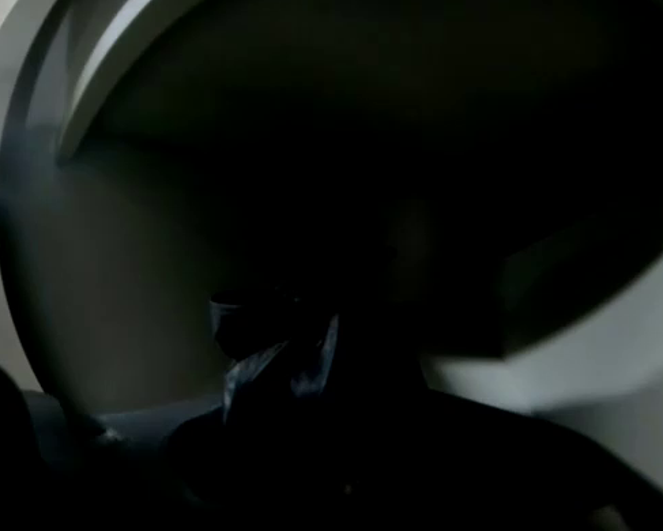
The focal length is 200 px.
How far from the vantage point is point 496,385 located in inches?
5.33

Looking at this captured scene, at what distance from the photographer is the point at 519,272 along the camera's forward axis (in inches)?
6.33

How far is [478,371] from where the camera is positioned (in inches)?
6.25

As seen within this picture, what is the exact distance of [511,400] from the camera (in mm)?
114
